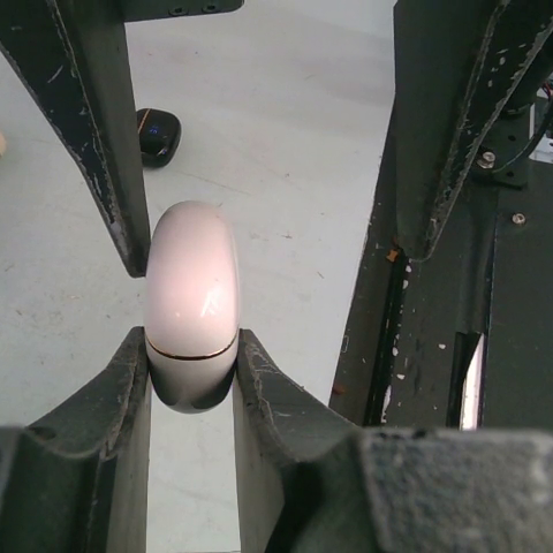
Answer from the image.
* **true width of the charging case (millimetres):** 22
* **the charging case overall length (millimetres):** 53
* **sensor-to-charging case distance (millimetres):** 113
